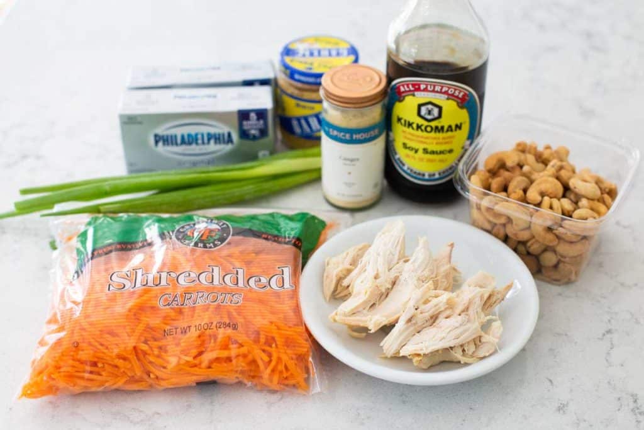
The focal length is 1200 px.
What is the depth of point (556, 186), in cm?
88.4
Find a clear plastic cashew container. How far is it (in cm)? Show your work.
Pixel: (536, 223)
Endpoints: (460, 161), (612, 218)
Size in pixels = sqrt((612 - 460)**2 + (218 - 161)**2) = 162 px
Actual size ~ 12.2 cm
Depth = focal length * actual size / size in pixels = 1200 * 12.2 / 162 = 90.4 cm
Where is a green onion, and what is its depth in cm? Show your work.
Pixel: (175, 188)
Endpoints: (0, 214), (319, 170)
Size in pixels = sqrt((319 - 0)**2 + (214 - 170)**2) = 322 px
Actual size ~ 26.1 cm
Depth = focal length * actual size / size in pixels = 1200 * 26.1 / 322 = 97.3 cm
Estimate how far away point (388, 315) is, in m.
0.820
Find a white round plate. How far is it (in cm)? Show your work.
Pixel: (465, 260)
Endpoints: (303, 311), (535, 289)
Size in pixels = sqrt((535 - 303)**2 + (311 - 289)**2) = 233 px
Actual size ~ 16.6 cm
Depth = focal length * actual size / size in pixels = 1200 * 16.6 / 233 = 85.5 cm
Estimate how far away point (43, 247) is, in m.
0.947
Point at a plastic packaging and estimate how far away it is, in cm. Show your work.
Pixel: (178, 303)
Endpoints: (47, 321), (297, 288)
Size in pixels = sqrt((297 - 47)**2 + (321 - 288)**2) = 252 px
Actual size ~ 17.7 cm
Depth = focal length * actual size / size in pixels = 1200 * 17.7 / 252 = 84.3 cm
